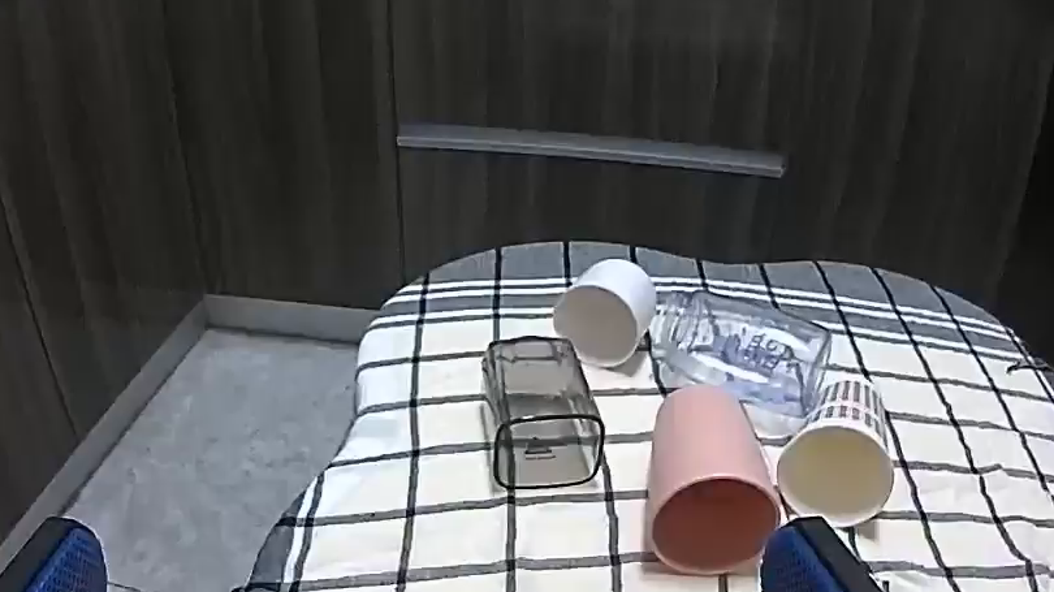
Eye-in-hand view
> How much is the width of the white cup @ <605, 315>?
Roughly 79 millimeters
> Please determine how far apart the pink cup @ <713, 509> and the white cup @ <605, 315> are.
Roughly 191 millimeters
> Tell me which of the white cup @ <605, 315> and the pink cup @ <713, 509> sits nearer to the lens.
The pink cup
